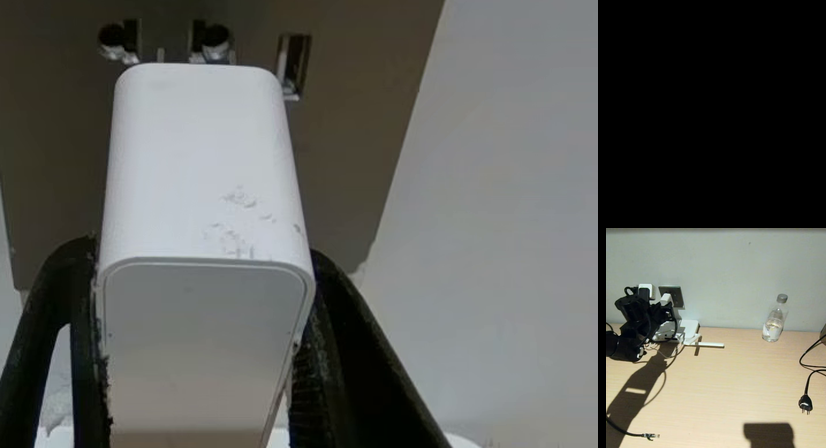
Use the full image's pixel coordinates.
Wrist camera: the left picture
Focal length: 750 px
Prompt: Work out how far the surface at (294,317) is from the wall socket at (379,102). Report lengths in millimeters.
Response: Around 64 millimeters.

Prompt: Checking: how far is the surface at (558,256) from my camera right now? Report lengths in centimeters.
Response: It's about 20 centimeters away.

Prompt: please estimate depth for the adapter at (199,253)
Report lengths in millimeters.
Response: I'd say 101 millimeters.

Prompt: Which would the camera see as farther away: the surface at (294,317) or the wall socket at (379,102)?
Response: The wall socket at (379,102).

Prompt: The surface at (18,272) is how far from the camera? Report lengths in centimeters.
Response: Its depth is about 17 centimeters.

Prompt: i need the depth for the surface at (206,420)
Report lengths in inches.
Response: I'd estimate 5 inches.

